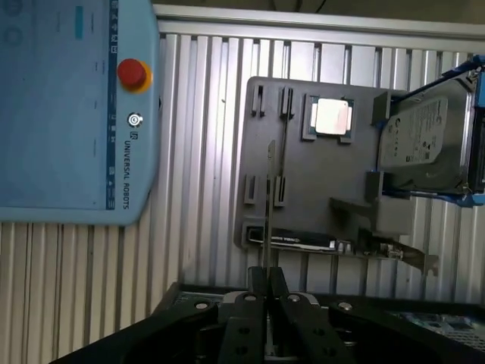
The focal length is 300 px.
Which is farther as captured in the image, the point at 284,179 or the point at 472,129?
the point at 284,179

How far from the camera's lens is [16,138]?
34.8 centimetres

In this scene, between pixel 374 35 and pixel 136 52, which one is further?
pixel 374 35

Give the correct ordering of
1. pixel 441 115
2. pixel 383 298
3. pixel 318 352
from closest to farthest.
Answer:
1. pixel 318 352
2. pixel 441 115
3. pixel 383 298

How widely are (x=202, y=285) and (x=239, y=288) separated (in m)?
0.048

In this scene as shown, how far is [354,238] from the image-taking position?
1.251ft

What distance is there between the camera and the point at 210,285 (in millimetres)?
385

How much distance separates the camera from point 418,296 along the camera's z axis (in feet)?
1.267

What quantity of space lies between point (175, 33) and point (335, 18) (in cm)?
20.5

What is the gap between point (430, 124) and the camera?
27.6 centimetres

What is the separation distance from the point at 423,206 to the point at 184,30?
1.261 feet

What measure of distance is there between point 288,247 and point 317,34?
10.74 inches

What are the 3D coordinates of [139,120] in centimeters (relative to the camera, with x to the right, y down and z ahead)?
(-11.8, -7.5, 34.1)

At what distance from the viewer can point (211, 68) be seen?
1.252 ft

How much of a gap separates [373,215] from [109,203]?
28.5 cm

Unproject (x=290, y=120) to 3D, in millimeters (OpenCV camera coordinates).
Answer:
(61, -81, 376)

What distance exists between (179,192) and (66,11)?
9.74 inches

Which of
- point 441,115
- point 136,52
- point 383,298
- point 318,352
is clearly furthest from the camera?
point 383,298

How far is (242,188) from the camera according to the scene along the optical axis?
0.379m

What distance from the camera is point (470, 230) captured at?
38.6 cm

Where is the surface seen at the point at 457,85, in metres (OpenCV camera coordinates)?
(0.180, -0.084, 0.246)

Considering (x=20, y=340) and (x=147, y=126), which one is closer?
(x=147, y=126)

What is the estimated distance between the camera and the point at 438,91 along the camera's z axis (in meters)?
0.269
